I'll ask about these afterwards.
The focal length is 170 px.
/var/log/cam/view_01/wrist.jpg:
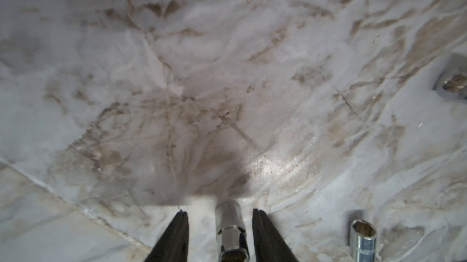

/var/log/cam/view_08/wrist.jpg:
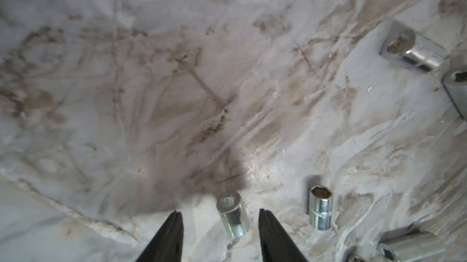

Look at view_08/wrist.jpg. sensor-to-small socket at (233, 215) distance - 0.097 m
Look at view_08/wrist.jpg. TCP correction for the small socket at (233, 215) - Right: 0.006 m, up: 0.000 m
